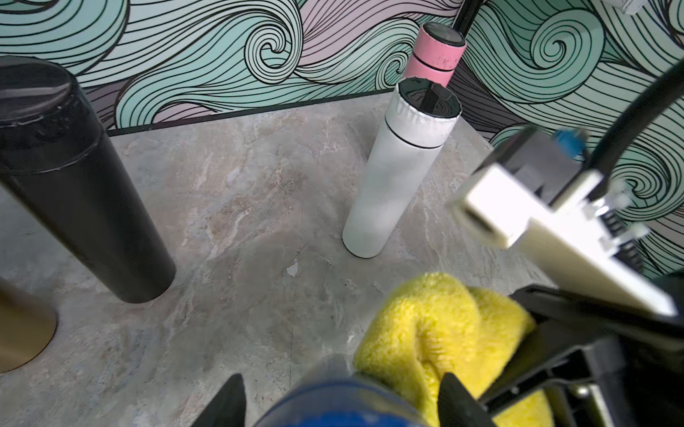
camera range to the spot at pixel x=274, y=14 (centimetres):
48.8
camera range to the spot at pixel x=475, y=90 (centimetres):
73.0
camera range to the spot at pixel x=524, y=195 (centimetres):
12.2
camera range to the spot at pixel x=247, y=257 (centimetres):
37.1
camera range to the spot at pixel x=129, y=301 (centimetres):
30.1
camera range to the spot at pixel x=302, y=310 (centimetres):
34.6
sensor-to-spot at pixel x=320, y=5 distance (centimetres):
51.8
dist the spot at pixel x=302, y=310 to the spot at pixel x=475, y=90 (centimetres):
69.0
